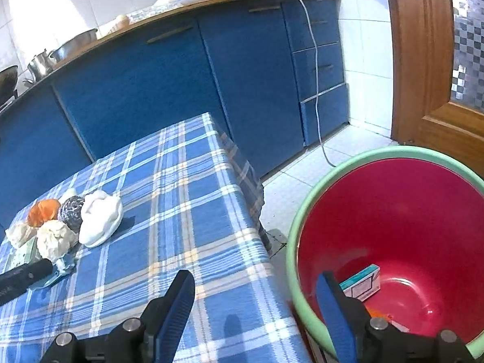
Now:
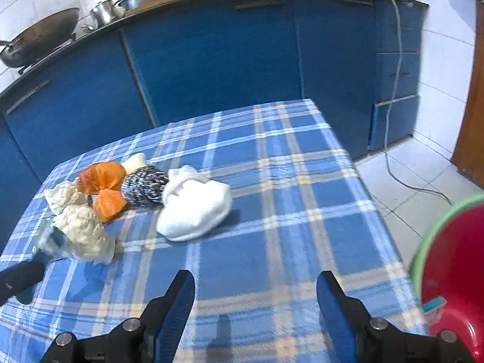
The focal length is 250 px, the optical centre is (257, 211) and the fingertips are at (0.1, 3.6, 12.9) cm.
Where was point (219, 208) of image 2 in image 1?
[114, 216]
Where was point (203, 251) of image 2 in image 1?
[110, 251]
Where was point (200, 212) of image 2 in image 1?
[103, 222]
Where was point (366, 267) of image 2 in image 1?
[219, 237]
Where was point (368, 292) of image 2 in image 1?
[218, 257]
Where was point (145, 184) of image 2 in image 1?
[70, 210]
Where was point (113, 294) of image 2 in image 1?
[57, 295]
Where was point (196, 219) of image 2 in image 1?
[101, 228]
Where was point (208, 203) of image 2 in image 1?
[107, 215]
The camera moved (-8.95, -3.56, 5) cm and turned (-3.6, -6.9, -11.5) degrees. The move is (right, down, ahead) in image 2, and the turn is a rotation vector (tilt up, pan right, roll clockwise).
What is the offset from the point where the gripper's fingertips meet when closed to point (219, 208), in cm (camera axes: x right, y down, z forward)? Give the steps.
Match in image 1: (114, 216)
Lens distortion: too large to triangulate
Estimated depth ≈ 19.9 cm
Right of the camera = (x − centre x) × depth ÷ focal length = (219 − 257) × 19.9 ÷ 250 = -3.0 cm
Down from the camera = (y − centre y) × depth ÷ focal length = (208 − 211) × 19.9 ÷ 250 = -0.2 cm
From the fingertips = (right, down, depth) − fingertips = (-3.0, -0.2, 19.9) − (0.1, 3.6, 12.9) = (-3.1, -3.8, 7.0) cm
Between the fingers? no
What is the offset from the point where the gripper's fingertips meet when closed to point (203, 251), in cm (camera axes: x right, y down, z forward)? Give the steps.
Match in image 1: (110, 251)
Lens distortion: too large to triangulate
Estimated depth ≈ 20.3 cm
Right of the camera ≈ -4.5 cm
Down from the camera ≈ 3.4 cm
From the fingertips = (right, down, depth) − fingertips = (-4.5, 3.4, 20.3) − (0.1, 3.6, 12.9) = (-4.6, -0.2, 7.4) cm
Between the fingers? no
